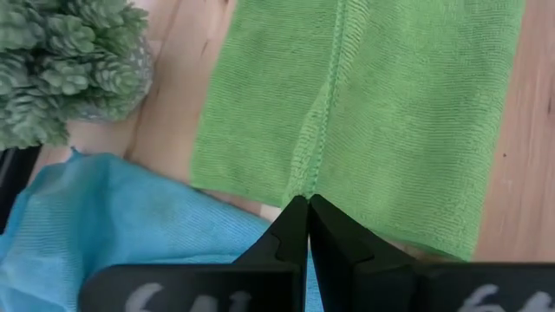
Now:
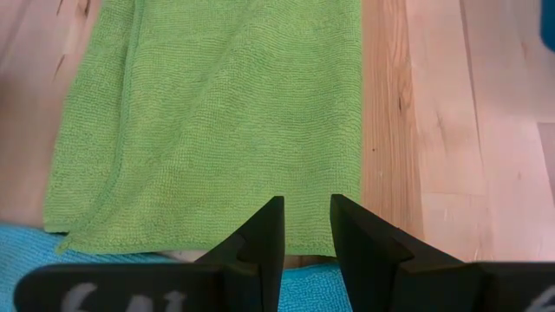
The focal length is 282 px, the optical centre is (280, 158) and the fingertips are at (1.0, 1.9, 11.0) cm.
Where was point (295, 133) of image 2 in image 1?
[421, 120]
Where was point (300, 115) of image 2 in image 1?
[430, 102]
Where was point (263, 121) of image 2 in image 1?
[390, 103]
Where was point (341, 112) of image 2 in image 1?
[482, 106]
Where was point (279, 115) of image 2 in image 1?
[408, 99]
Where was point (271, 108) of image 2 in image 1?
[401, 90]
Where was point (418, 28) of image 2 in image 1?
out of view
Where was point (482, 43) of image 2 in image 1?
out of view
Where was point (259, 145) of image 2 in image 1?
[382, 126]
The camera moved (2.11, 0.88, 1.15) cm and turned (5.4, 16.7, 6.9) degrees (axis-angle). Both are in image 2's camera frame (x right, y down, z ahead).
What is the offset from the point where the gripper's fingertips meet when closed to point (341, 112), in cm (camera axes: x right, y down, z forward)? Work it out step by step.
Same point in image 1: (482, 106)
Lens distortion: small, but the shift is too small to rely on once the turn is undone
Estimated depth ≈ 19.0 cm
Right of the camera = (x - centre x) · depth / focal length = (341 - 280) · 19.0 / 282 = 4.1 cm
Down from the camera = (y - centre y) · depth / focal length = (112 - 158) · 19.0 / 282 = -3.1 cm
From the fingertips = (right, down, depth) - fingertips = (4.1, -3.1, 19.0) - (1.0, 1.9, 11.0) = (3.1, -5.0, 8.0) cm
Would closing now pinch that exact spot? no
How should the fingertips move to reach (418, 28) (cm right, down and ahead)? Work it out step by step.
Same point in image 1: out of view, so can't triangulate
Estimated depth ≈ 21.8 cm
Right of the camera ≈ 10.8 cm
Down from the camera ≈ -10.2 cm
From the fingertips = (right, down, depth) - fingertips = (10.8, -10.2, 21.8) - (1.0, 1.9, 11.0) = (9.8, -12.1, 10.8) cm
Would closing now pinch that exact spot? no
